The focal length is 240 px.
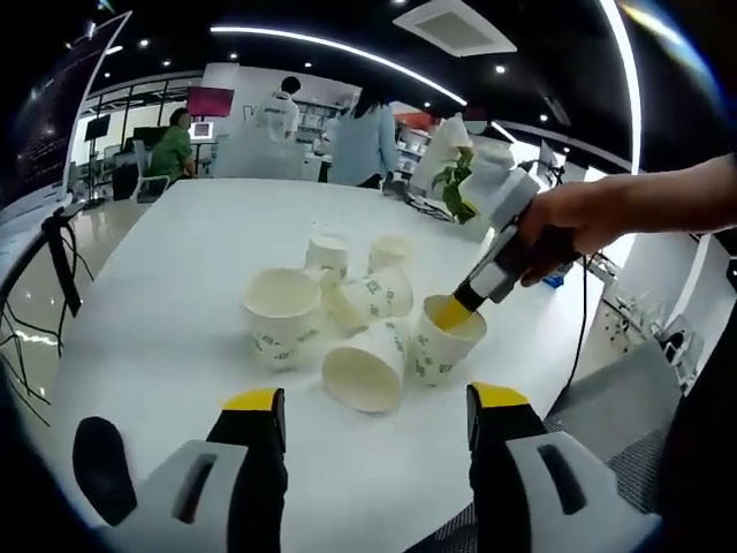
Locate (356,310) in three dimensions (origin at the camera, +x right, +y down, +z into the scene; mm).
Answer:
(-21, 40, 275)

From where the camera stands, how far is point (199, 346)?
0.681ft

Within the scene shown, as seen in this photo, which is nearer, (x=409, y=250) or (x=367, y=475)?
(x=367, y=475)

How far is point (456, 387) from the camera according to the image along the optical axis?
0.835 feet

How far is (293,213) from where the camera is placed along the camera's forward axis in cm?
63.0

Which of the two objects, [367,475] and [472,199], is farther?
[472,199]

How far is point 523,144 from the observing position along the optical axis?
464.2 cm

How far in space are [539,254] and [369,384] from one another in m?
0.206

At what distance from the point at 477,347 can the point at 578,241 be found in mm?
215

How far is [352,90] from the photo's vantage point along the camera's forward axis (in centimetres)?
439.4

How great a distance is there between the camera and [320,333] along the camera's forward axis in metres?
0.284

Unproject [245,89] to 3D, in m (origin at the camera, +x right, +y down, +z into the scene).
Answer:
(-2.478, -3.566, 3.138)

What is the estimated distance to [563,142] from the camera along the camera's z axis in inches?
134.82

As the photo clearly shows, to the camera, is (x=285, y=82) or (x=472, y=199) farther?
(x=285, y=82)

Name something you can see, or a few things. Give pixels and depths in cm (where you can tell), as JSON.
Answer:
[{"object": "upright cup", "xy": [443, 338], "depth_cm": 20.9}, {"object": "white table", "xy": [151, 289]}, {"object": "black stand", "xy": [58, 248]}]

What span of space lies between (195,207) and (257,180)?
461 millimetres

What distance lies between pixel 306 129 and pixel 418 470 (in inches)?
215.53

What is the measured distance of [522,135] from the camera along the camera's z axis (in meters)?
4.438
